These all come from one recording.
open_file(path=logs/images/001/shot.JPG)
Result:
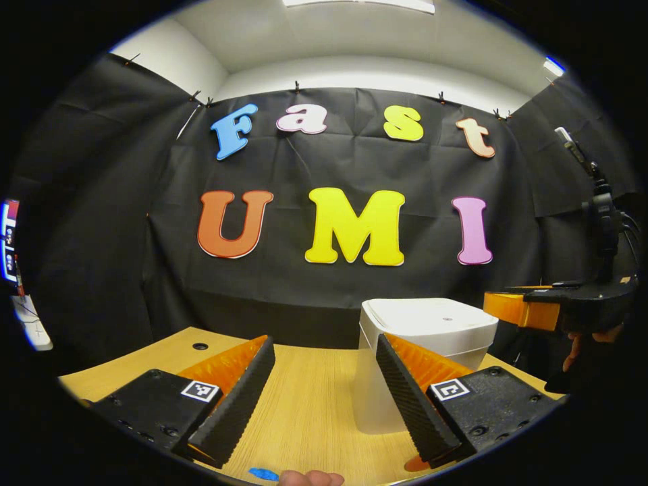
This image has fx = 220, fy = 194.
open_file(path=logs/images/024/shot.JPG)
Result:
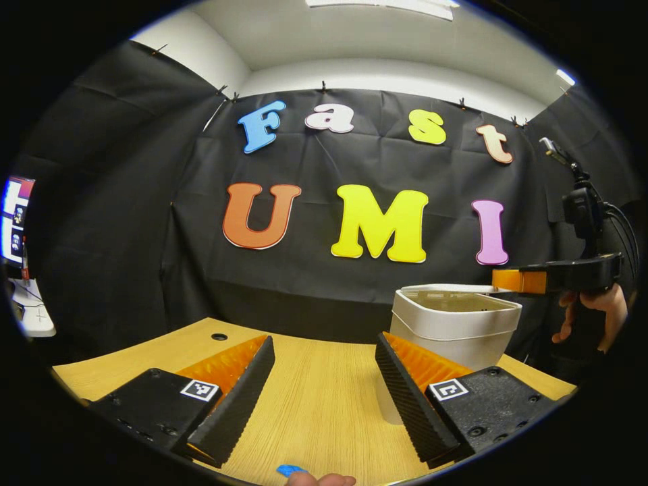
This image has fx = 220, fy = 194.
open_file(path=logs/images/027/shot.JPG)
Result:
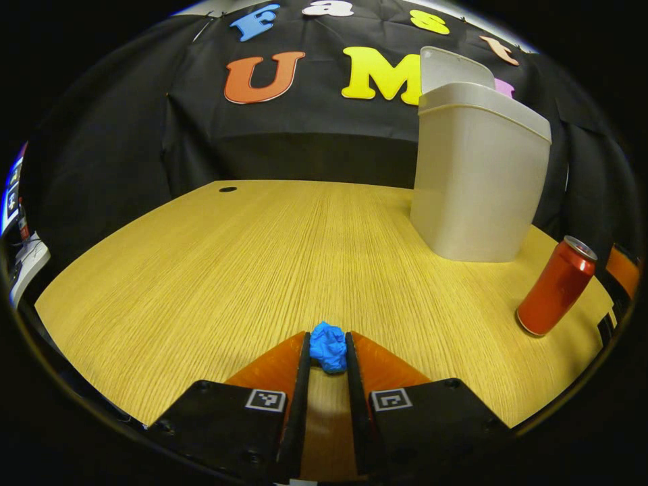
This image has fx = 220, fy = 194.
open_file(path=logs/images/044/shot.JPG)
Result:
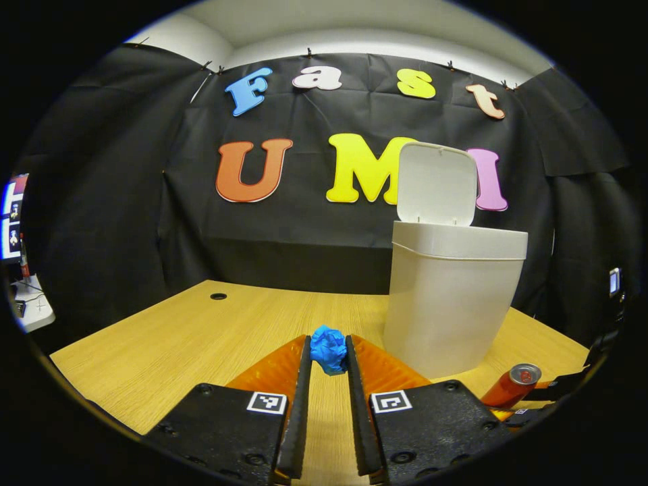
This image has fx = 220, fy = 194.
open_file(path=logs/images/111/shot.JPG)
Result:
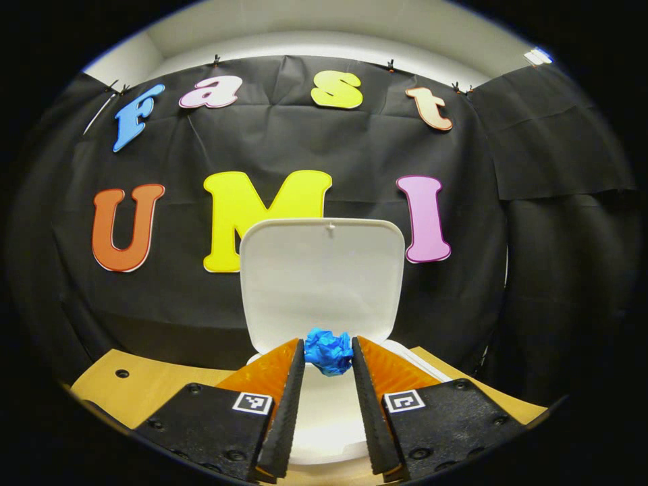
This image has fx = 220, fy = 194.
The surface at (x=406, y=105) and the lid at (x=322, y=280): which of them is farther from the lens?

the surface at (x=406, y=105)

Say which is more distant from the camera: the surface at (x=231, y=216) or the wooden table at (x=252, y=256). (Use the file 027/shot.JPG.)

the surface at (x=231, y=216)

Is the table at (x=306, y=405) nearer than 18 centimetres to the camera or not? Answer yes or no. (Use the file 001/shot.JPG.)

no

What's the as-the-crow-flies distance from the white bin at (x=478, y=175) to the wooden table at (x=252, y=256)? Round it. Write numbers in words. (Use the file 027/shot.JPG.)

thirty-one centimetres

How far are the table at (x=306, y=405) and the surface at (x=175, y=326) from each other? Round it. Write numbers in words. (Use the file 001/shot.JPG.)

sixty-four centimetres

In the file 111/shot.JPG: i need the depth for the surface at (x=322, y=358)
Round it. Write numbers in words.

twelve centimetres

